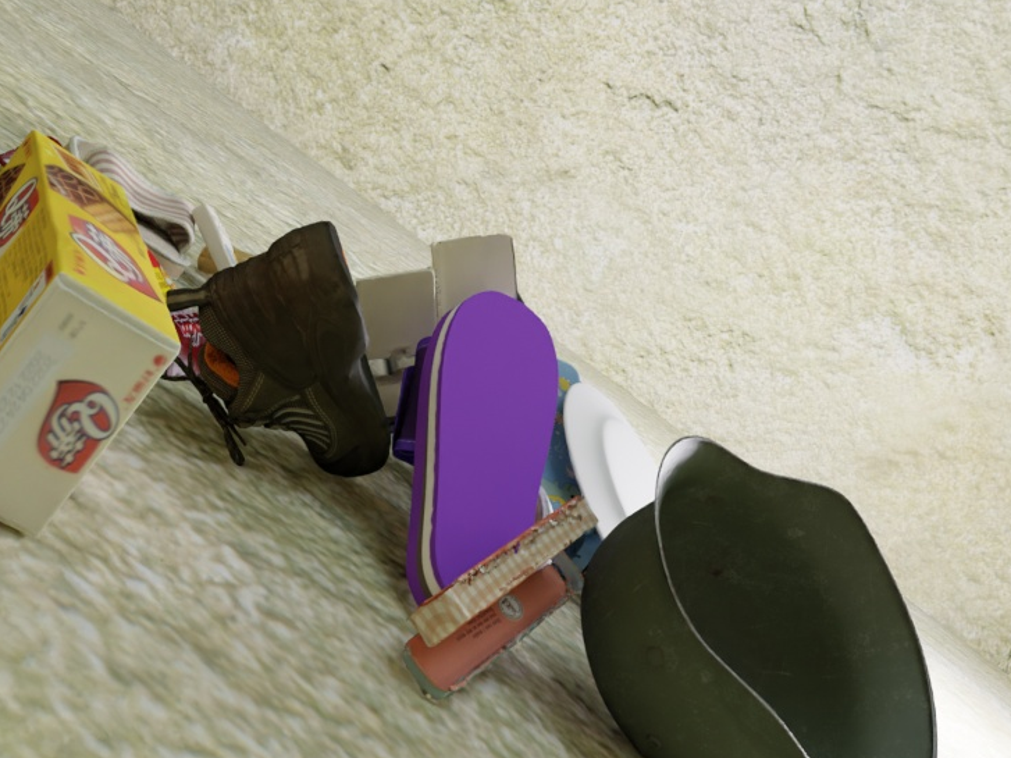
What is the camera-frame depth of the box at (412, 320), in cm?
98.4
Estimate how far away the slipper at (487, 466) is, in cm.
87.2
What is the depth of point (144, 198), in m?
1.113
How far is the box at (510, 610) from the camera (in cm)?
73.7
